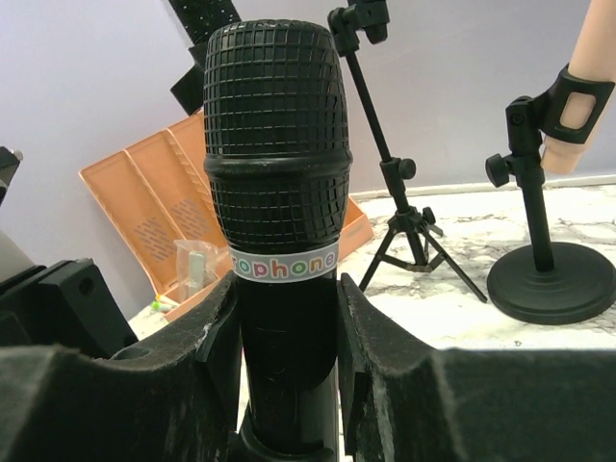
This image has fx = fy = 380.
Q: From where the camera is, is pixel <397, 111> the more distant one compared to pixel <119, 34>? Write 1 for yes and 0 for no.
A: 0
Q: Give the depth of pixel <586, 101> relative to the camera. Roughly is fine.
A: The depth of pixel <586, 101> is 26 centimeters.
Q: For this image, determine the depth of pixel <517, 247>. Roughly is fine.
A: The camera's distance to pixel <517, 247> comes out to 42 centimeters.
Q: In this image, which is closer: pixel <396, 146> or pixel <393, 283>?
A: Depth-wise, of pixel <396, 146> and pixel <393, 283>, the nearer is pixel <393, 283>.
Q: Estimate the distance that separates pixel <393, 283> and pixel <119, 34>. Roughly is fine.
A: Taking depth into account, pixel <393, 283> and pixel <119, 34> are 73 centimeters apart.
